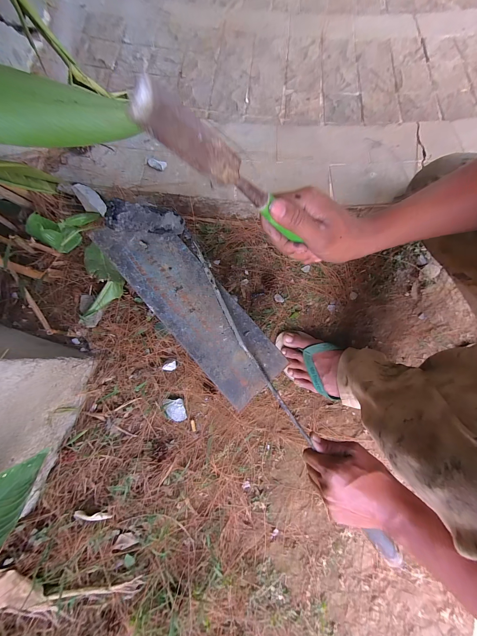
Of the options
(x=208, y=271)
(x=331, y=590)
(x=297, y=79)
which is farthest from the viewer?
(x=297, y=79)

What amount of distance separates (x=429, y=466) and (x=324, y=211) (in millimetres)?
233

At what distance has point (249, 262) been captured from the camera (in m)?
0.582

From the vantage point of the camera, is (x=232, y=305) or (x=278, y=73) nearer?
(x=232, y=305)

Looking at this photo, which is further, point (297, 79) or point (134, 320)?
point (297, 79)

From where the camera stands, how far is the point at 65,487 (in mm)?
464

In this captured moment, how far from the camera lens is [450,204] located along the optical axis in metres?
0.273

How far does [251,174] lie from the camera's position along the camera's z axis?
0.536 m

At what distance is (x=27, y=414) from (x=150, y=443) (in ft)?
0.707

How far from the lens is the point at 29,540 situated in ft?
1.431

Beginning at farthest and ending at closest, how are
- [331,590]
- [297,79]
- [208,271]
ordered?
[297,79]
[331,590]
[208,271]

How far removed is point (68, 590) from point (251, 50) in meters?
1.374

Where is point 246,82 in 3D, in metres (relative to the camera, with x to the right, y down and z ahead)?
(0.024, -0.700, 0.742)

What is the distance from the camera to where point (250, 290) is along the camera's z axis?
0.578 metres

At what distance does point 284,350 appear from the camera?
0.527 metres

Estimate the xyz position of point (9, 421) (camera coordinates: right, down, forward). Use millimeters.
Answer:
(-328, 148, 359)

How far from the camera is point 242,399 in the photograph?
0.344 m

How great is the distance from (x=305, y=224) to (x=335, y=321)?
365 millimetres

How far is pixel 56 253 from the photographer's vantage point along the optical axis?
52.4 centimetres

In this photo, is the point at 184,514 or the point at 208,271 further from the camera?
the point at 184,514

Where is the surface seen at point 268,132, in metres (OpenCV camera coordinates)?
(0.068, -0.419, 0.563)

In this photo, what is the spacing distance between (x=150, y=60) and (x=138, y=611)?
1.334m

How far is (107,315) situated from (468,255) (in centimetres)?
66.2
